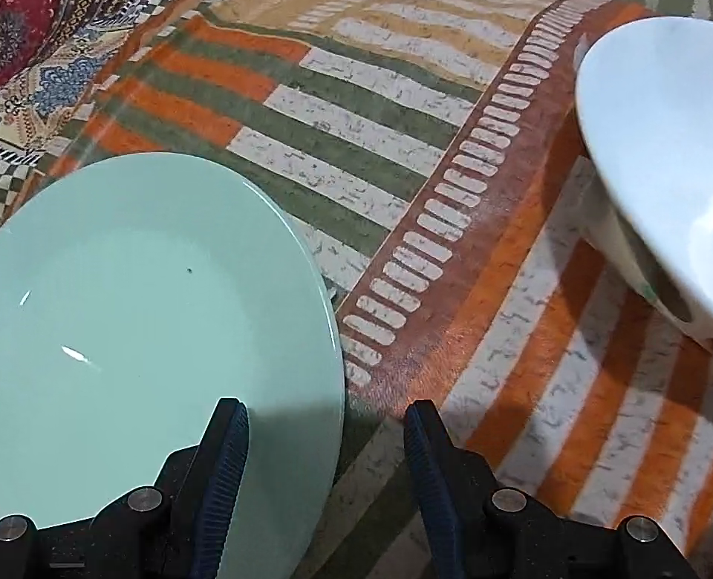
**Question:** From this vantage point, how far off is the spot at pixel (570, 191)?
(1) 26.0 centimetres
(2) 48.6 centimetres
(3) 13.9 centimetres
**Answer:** 3

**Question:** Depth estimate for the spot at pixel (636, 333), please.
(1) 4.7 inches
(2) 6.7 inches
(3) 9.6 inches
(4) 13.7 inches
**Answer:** 1

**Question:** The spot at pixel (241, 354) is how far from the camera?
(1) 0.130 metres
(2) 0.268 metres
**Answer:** 1

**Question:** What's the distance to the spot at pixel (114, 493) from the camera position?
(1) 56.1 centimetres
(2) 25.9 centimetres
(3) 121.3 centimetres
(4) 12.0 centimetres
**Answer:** 4

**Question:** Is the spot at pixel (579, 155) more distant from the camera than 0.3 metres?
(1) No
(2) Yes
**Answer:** 1

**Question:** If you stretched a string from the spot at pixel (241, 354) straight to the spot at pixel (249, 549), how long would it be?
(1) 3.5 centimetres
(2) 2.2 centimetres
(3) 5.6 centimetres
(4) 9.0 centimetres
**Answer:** 3

